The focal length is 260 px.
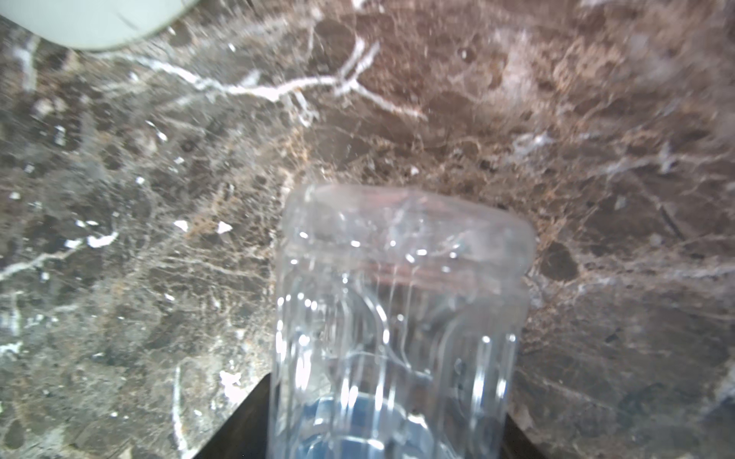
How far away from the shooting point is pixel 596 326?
0.12 meters

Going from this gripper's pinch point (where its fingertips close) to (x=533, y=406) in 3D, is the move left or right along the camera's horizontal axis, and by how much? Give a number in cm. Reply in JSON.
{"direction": "right", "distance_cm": 7.8}

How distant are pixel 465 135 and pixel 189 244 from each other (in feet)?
0.54

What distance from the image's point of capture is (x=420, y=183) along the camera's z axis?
133 mm

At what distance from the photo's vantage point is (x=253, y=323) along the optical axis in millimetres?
143

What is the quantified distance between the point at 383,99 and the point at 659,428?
0.619 ft

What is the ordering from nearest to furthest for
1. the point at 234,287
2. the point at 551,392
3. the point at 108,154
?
the point at 551,392
the point at 234,287
the point at 108,154

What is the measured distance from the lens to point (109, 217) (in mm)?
163

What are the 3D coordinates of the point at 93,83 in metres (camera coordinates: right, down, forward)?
(-0.180, -0.096, 0.172)

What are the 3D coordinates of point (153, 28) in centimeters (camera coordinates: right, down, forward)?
(-13.2, -12.3, 16.2)

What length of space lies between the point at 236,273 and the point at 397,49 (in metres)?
0.15

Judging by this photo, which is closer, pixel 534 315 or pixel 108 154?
pixel 534 315

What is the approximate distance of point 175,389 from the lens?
0.484 feet

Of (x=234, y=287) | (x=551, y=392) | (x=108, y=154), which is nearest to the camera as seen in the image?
(x=551, y=392)

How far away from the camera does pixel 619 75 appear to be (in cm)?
12.2

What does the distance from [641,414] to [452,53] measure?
0.18 meters

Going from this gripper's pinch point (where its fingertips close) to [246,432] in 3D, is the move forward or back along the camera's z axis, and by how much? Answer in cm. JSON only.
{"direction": "back", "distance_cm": 2.7}

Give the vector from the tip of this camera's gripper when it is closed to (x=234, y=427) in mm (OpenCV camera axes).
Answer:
(-33, -4, -28)

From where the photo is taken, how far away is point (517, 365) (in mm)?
120

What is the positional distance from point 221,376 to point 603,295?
7.70 inches

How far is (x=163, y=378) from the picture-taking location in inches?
5.87

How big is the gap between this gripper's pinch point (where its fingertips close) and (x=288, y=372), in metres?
0.07

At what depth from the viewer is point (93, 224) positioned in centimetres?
16.4

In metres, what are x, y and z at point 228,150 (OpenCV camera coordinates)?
(-0.080, -0.048, 0.152)

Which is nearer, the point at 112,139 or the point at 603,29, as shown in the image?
the point at 603,29

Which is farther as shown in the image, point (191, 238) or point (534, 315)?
point (191, 238)

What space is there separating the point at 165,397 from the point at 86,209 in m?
0.12
